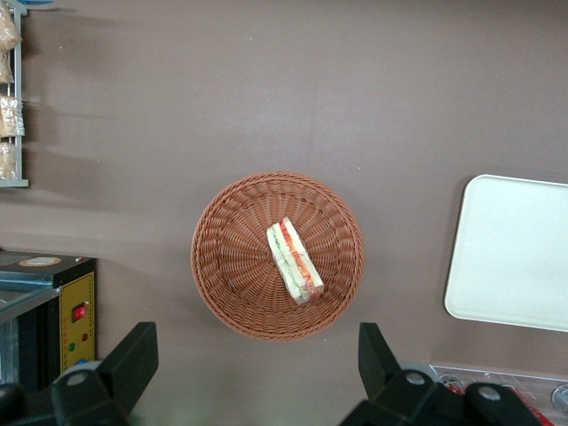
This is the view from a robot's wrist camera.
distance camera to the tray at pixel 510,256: 61.7 centimetres
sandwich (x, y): 294,262
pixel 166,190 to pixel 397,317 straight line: 48.8 centimetres
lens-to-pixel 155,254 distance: 64.4 centimetres
